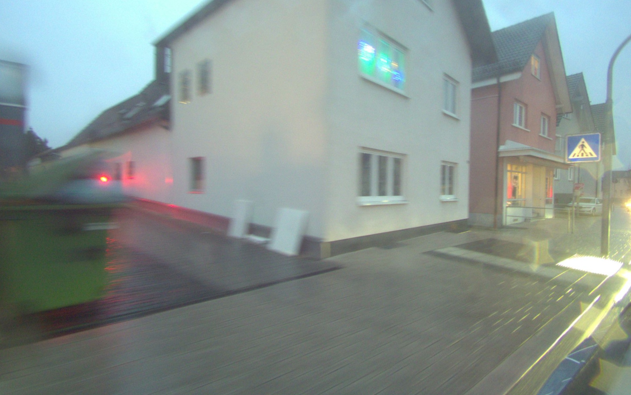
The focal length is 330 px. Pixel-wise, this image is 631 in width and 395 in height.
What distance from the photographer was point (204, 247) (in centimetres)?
693

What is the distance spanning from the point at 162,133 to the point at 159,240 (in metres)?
5.99

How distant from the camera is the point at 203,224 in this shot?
9922 millimetres

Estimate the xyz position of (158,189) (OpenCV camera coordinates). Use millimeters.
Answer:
(-5916, -301, 12315)

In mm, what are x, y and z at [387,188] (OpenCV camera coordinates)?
(1866, -231, 8512)

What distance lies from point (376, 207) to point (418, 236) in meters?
2.19

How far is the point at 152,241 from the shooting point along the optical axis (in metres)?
7.40

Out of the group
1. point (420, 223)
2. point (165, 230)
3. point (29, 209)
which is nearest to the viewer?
point (29, 209)

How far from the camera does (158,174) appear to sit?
12.3 meters

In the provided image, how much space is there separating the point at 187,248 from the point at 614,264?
366 inches

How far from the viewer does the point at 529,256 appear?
7.56 metres

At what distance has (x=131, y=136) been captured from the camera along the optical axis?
1410 cm

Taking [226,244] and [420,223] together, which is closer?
[226,244]

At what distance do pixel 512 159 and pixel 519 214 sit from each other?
2.80 m

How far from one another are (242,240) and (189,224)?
2741 mm

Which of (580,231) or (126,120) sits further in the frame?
(126,120)

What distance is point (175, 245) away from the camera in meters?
7.06

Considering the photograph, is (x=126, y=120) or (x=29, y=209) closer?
(x=29, y=209)

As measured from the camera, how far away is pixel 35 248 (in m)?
3.00

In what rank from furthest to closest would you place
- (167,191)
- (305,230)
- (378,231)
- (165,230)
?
(167,191) → (165,230) → (378,231) → (305,230)

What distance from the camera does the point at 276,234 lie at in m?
7.32

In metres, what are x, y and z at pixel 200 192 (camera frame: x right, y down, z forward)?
(-3.55, -0.16, 10.12)

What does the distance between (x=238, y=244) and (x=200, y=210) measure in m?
3.22
